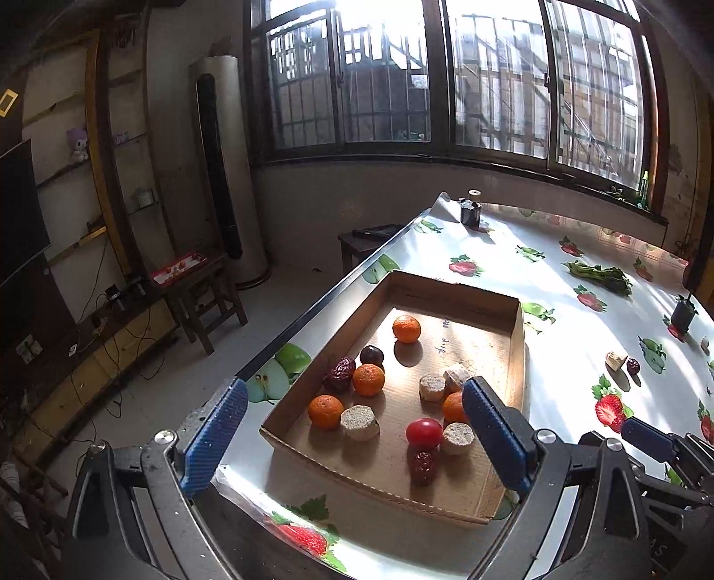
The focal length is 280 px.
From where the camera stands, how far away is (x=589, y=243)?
0.545 meters

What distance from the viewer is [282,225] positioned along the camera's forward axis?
1985 millimetres

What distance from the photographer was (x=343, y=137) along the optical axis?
1.531 metres

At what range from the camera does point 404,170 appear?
1349 millimetres

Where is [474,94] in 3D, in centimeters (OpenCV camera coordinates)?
(63.0, -109.7, 105.3)

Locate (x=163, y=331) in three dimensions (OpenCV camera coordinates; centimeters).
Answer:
(-113.9, 18.6, 133.6)

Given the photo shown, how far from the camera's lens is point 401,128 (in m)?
1.426

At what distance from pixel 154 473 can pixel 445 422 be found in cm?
24.8

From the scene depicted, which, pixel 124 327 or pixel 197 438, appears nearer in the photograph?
pixel 197 438

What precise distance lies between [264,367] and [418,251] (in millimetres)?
391

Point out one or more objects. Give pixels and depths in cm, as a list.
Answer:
- dark plum (371,356): 29.9 cm

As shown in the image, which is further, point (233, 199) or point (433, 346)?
point (233, 199)

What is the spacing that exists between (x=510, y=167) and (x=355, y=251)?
0.885 metres

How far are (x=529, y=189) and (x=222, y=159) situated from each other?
5.784 feet

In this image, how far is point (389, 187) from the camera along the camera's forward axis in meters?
1.444

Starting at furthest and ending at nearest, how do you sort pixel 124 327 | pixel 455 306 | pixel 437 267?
pixel 124 327 → pixel 437 267 → pixel 455 306

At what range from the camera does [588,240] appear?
54.5 centimetres

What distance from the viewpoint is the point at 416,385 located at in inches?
11.04
